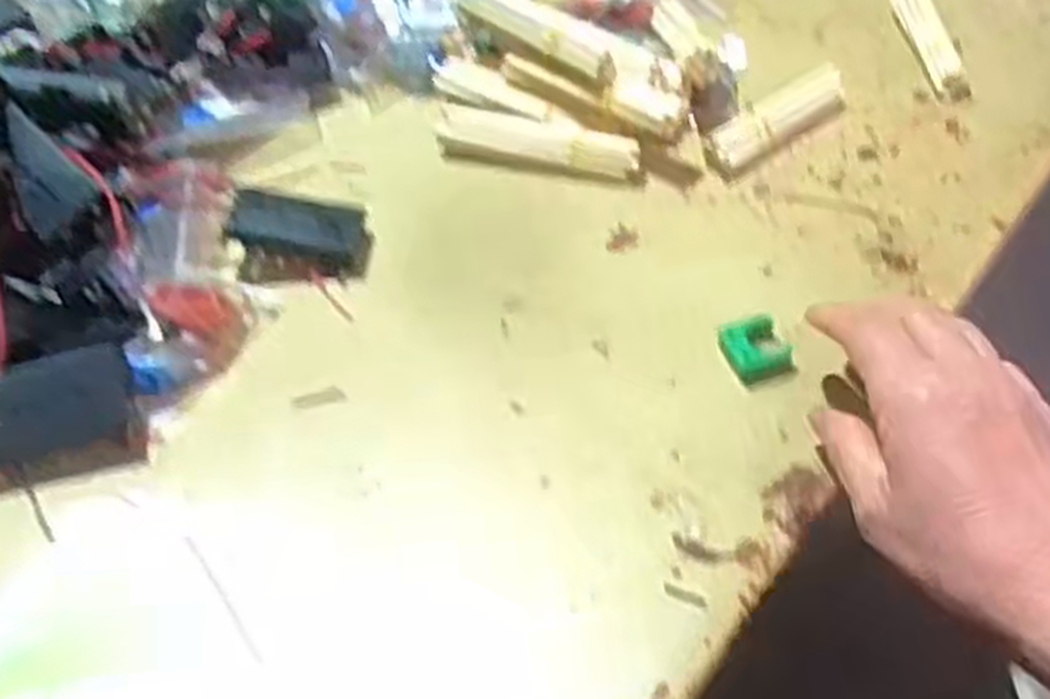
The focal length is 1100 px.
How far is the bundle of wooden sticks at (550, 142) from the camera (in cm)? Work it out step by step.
Edge pixels: (435, 127), (640, 159)
True size ~ 10.6 cm
Size in the image = sqrt((640 - 435)**2 + (159 - 127)**2) = 207 px
Distance from the camera = focal length * true size / size in the image = 1100 * 10.6 / 207 = 56.3 cm
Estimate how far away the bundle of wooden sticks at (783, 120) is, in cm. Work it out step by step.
Edge pixels: (709, 160), (841, 78)
True size ~ 8.3 cm
Size in the image = sqrt((841 - 709)**2 + (160 - 78)**2) = 155 px
Distance from the camera = focal length * true size / size in the image = 1100 * 8.3 / 155 = 58.9 cm
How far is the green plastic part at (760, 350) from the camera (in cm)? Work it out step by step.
Edge pixels: (730, 369), (792, 346)
True size ~ 2.8 cm
Size in the image = sqrt((792 - 730)**2 + (369 - 346)**2) = 66 px
Distance from the camera = focal length * true size / size in the image = 1100 * 2.8 / 66 = 46.7 cm
